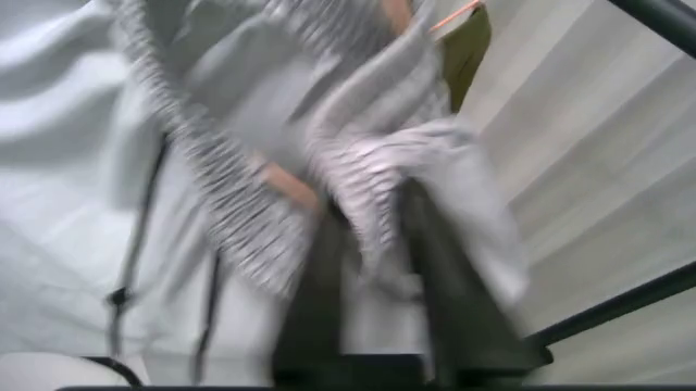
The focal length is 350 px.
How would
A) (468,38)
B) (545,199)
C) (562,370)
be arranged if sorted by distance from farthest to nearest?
(562,370) > (545,199) > (468,38)

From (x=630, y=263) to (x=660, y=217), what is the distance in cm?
15.6

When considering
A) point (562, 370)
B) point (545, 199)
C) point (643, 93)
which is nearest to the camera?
point (643, 93)

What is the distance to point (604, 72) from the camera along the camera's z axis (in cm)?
80.7

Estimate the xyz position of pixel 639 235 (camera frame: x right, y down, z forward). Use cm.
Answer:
(77.0, 10.6, 89.1)

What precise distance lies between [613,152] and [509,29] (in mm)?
410

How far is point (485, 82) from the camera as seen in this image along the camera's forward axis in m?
1.019

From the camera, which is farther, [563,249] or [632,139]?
[563,249]

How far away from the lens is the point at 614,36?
0.774 meters

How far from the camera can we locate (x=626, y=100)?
79.1 centimetres

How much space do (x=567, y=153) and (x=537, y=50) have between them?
0.914 feet

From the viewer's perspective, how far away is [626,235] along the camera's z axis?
0.909m

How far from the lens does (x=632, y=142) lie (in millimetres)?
824

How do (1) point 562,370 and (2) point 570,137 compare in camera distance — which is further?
(1) point 562,370

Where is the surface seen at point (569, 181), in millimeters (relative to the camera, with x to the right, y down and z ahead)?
(615, -34, 941)

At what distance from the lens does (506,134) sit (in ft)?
3.312

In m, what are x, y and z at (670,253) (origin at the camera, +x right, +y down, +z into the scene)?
(0.828, 0.150, 0.867)

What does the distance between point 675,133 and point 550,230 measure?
377mm

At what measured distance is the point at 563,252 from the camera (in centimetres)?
102.3

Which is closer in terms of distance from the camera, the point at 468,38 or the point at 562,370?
the point at 468,38

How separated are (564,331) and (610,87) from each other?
0.629 meters

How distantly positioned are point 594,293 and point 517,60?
0.726 meters

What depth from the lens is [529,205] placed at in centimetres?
103.6
